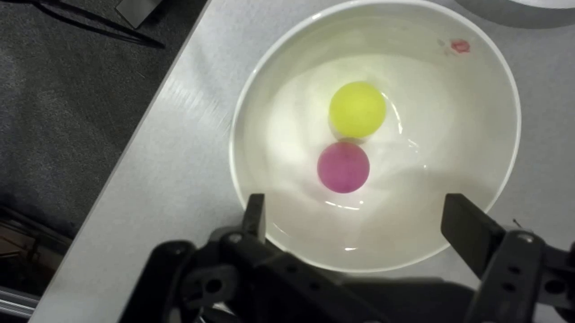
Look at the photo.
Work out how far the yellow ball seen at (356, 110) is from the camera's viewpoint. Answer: About 223 millimeters.
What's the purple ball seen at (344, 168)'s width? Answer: About 39 millimeters.
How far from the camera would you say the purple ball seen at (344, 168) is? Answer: About 246 millimeters.
